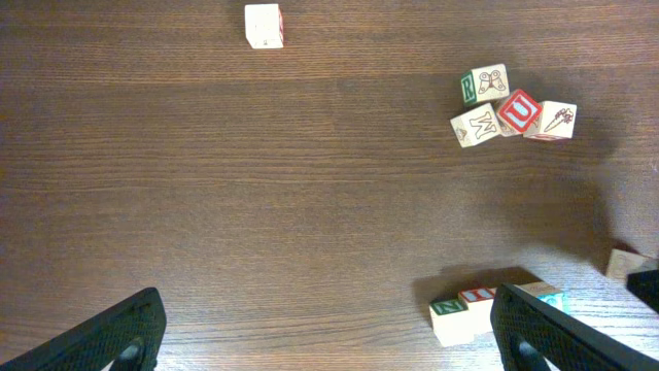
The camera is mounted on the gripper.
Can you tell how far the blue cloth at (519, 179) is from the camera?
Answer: I don't see the blue cloth anywhere in the frame.
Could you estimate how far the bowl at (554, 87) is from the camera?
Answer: I don't see any bowl in this image.
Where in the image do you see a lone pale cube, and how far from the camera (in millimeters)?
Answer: (264, 25), 302 mm
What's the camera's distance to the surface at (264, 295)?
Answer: 342 mm
